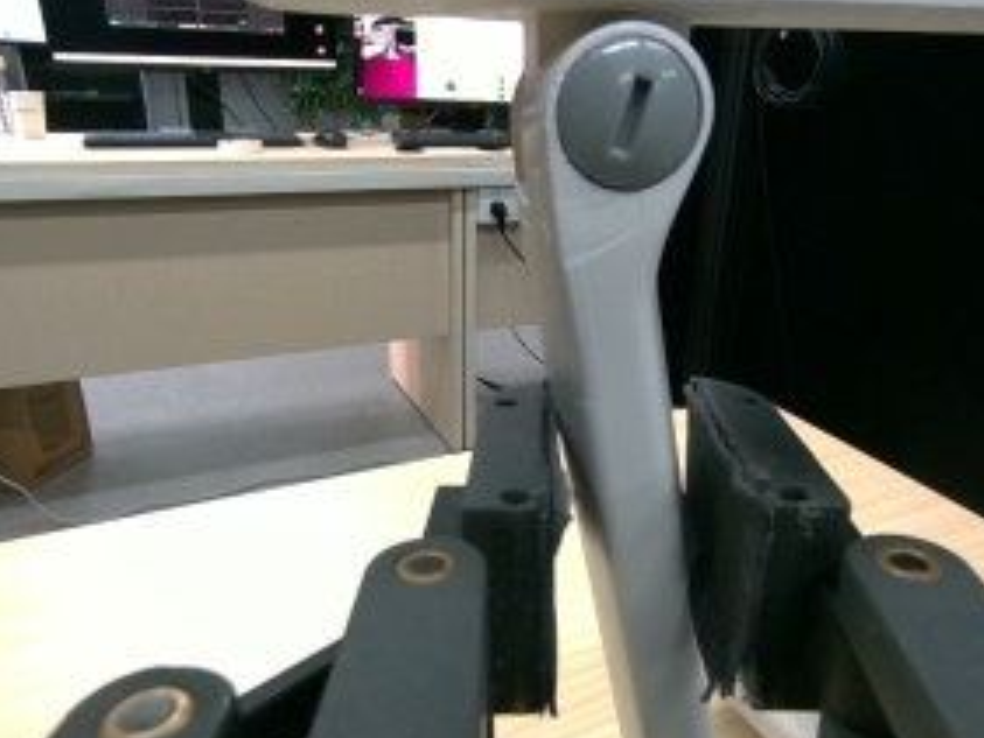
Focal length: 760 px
Prompt: I'm about to grab the round grey hinge cap at (656, 89). How wide is it? Use a full sentence.
Response: To fit around the round grey hinge cap at (656, 89), the fingers should spread 14 millimetres.

Prompt: What's the z-distance of the desk lamp at (600, 271) from the camera? Use a full sentence.
Response: The z-distance from the camera to the desk lamp at (600, 271) is 78 millimetres.

